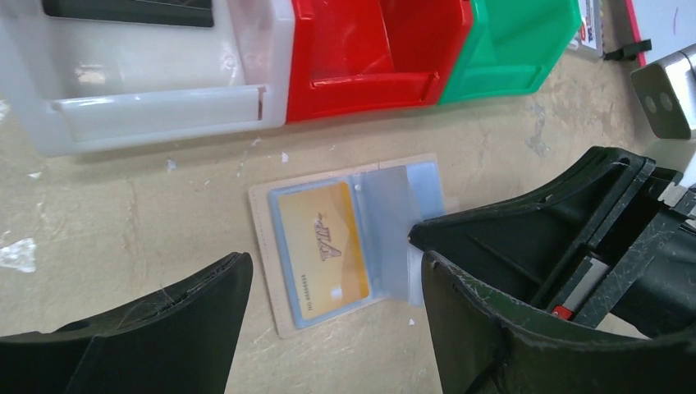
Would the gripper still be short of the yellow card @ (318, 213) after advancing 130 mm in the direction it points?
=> No.
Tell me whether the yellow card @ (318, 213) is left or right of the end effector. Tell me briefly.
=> For the yellow card @ (318, 213), it's left.
